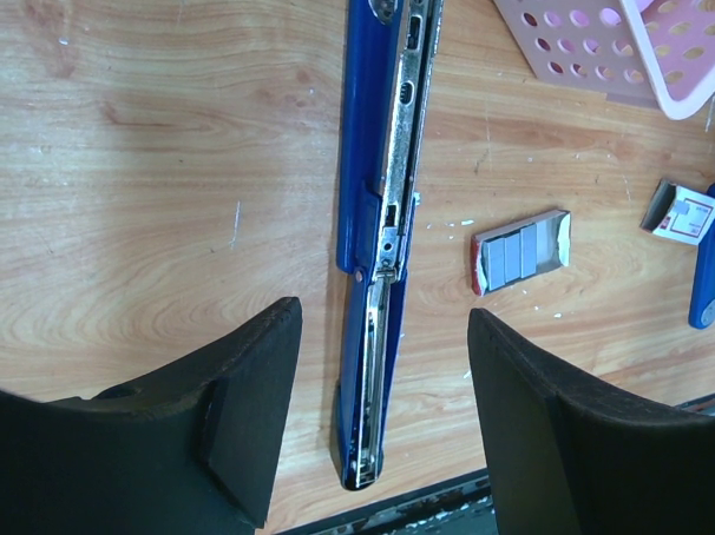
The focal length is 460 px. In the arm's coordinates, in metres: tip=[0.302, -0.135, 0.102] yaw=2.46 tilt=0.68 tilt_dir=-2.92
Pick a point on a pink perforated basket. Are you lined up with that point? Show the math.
Pink perforated basket: at (583, 34)
Going straight down, the gripper lands at: (299, 232)
Error right in the image ≈ 0.110 m
Error up in the image ≈ 0.093 m
Image right, in the arm's axes = (cos(yaw), sin(yaw)) = (cos(2.46), sin(2.46)) = (-0.777, 0.630)
Image up, in the arm's axes = (-sin(yaw), cos(yaw)) = (-0.630, -0.777)
Move = error right × image right + error up × image up = 0.110 × (-0.777, 0.630) + 0.093 × (-0.630, -0.777) = (-0.144, -0.003) m
Target = tip + move = (0.302, -0.135) + (-0.144, -0.003) = (0.158, -0.138) m
Distance to move = √((-0.144)² + (-0.003)²) = 0.144 m
Lined up (within 0.02 m)? 0.144 ≥ 0.02, so no
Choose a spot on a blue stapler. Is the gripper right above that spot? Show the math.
Blue stapler: at (394, 17)
Going straight down, the gripper lands at: (299, 232)
Error right in the image ≈ 0.036 m
Error up in the image ≈ 0.097 m
Image right, in the arm's axes = (cos(yaw), sin(yaw)) = (cos(2.46), sin(2.46)) = (-0.777, 0.630)
Image up, in the arm's axes = (-sin(yaw), cos(yaw)) = (-0.630, -0.777)
Move = error right × image right + error up × image up = 0.036 × (-0.777, 0.630) + 0.097 × (-0.630, -0.777) = (-0.089, -0.053) m
Target = tip + move = (0.302, -0.135) + (-0.089, -0.053) = (0.213, -0.188) m
Distance to move = √((-0.089)² + (-0.053)²) = 0.104 m
Lined up (within 0.02 m)? 0.104 ≥ 0.02, so no
